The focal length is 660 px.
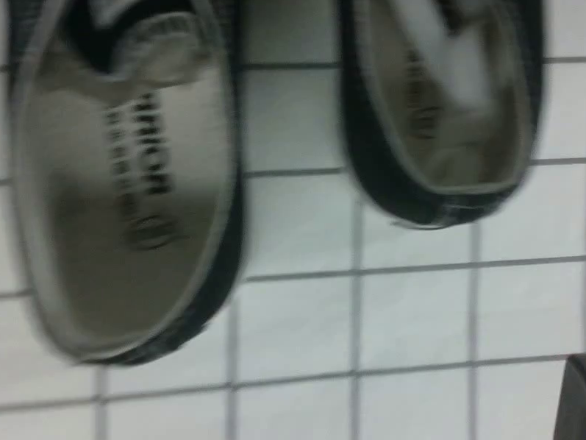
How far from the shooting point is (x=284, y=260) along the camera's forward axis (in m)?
0.265

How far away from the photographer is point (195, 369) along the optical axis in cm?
26.5

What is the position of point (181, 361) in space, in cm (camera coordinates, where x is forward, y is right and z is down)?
(26.5, -4.4, 5.6)

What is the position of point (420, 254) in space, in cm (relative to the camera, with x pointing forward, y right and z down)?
(26.5, 5.2, 1.4)

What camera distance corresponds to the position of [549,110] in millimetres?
262

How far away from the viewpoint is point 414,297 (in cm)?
26.6

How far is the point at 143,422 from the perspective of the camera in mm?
266

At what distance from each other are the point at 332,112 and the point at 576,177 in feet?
0.339

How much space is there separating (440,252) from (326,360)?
6.4 centimetres

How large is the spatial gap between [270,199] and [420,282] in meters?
0.069

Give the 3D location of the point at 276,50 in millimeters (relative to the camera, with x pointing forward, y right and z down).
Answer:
(261, -6, -65)

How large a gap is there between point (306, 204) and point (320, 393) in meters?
0.076

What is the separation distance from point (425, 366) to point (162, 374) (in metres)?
0.105

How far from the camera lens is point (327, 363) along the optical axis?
0.266 m

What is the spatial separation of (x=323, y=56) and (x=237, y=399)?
0.140 m

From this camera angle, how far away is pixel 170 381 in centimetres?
26.5

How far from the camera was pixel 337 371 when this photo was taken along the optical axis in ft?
0.874

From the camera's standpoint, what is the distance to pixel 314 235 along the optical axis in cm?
26.5
